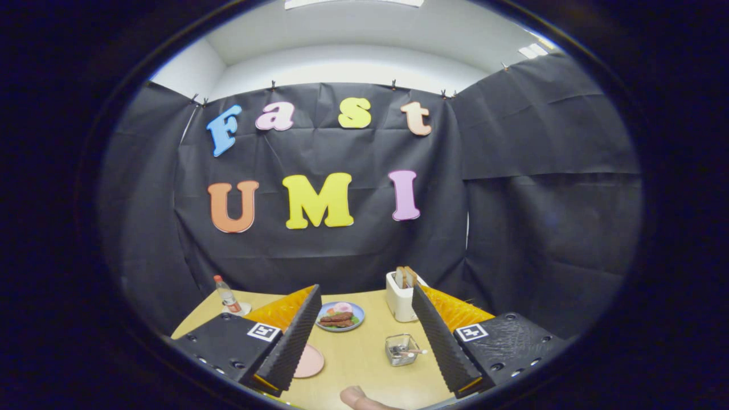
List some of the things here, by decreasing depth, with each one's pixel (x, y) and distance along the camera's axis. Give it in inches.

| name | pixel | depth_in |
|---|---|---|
| orange letter | [413, 110] | 39.4 |
| pink letter | [402, 180] | 39.0 |
| black curtain | [366, 132] | 38.2 |
| yellow letter | [355, 114] | 37.2 |
| yellow letter | [332, 196] | 36.7 |
| pink letter | [278, 116] | 33.4 |
| orange letter | [218, 192] | 30.8 |

